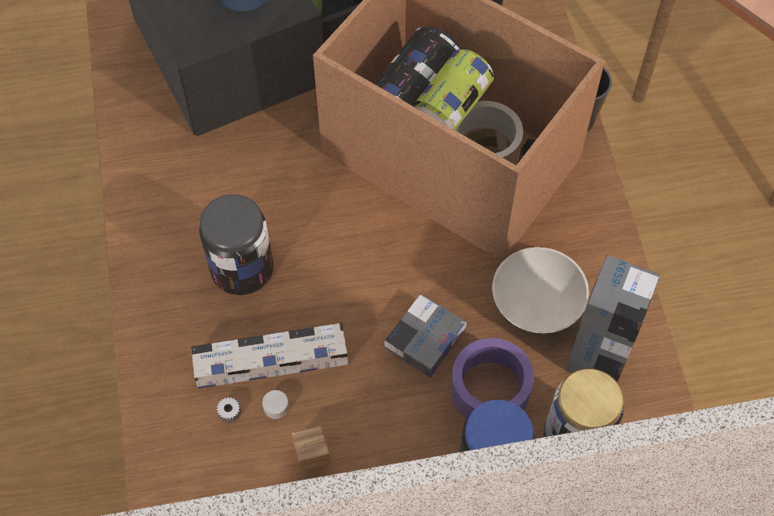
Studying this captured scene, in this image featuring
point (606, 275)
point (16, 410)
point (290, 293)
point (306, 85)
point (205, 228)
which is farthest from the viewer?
point (16, 410)

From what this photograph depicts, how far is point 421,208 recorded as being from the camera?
1.641 metres

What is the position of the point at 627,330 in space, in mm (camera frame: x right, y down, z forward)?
(274, 82, 1383)

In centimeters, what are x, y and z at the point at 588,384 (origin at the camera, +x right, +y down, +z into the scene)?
(22.9, 14.4, 138.6)

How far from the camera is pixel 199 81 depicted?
1614mm

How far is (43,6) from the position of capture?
2.853 meters

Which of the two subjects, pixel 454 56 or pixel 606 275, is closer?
pixel 606 275

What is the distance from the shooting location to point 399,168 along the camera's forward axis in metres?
1.593

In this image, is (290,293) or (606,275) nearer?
(606,275)

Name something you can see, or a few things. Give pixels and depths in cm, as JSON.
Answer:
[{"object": "block", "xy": [311, 448], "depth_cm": 145.3}]

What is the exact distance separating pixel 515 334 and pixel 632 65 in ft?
4.507

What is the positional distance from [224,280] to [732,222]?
138.5 cm

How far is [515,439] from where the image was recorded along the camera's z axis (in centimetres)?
137.0

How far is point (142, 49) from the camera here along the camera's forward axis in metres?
1.784

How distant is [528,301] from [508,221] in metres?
0.123

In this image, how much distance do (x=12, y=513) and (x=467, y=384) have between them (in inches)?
44.87

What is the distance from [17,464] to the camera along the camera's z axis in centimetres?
232.0

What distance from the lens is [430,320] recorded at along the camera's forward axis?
1544mm
